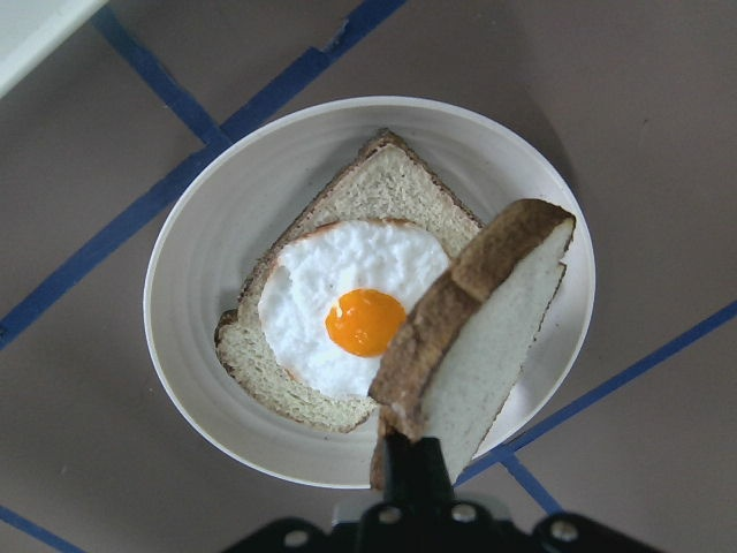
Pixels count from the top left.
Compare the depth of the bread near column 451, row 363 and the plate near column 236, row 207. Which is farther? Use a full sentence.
Ranking the bread near column 451, row 363 and the plate near column 236, row 207 by depth, the farther comes out as the plate.
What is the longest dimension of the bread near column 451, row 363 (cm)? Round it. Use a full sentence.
The real-world length of the bread near column 451, row 363 comes to approximately 9cm.
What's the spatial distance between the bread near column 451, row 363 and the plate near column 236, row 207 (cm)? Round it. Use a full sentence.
Measured in 3D, the distance from the bread near column 451, row 363 to the plate near column 236, row 207 is 11cm.
